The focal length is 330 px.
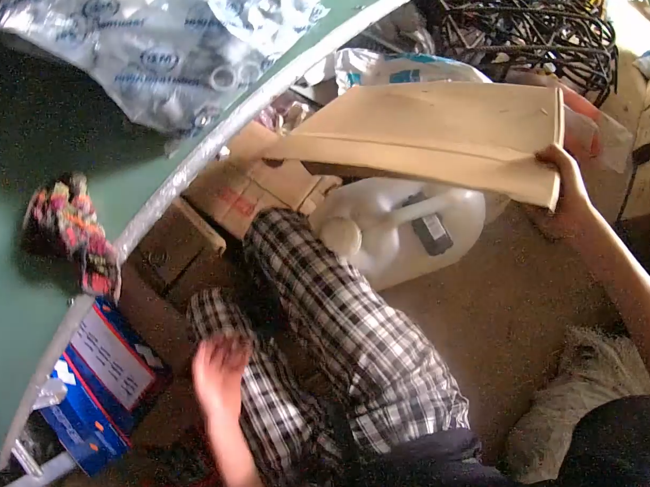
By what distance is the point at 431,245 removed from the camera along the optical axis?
54.2 cm

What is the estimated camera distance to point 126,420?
56.0 centimetres

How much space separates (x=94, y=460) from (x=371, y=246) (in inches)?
30.23

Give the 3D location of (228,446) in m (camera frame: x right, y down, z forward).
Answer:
(-0.121, 0.257, 0.346)

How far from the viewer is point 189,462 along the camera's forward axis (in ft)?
1.826

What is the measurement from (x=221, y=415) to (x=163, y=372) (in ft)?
1.138

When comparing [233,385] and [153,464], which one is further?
[153,464]

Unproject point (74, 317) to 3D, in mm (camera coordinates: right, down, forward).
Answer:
(-330, 93, 331)

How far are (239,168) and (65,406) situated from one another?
0.730 metres

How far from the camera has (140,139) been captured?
1.170ft

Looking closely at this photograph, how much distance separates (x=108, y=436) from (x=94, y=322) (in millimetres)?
268

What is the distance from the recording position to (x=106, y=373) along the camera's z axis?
0.580 metres

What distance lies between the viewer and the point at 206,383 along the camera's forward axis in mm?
375

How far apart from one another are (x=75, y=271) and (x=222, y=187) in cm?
51.3

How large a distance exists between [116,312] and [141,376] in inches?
6.11

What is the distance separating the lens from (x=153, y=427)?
0.575 m

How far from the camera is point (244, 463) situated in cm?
34.6

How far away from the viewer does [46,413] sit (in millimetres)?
486

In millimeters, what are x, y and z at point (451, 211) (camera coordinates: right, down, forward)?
(209, -55, 512)
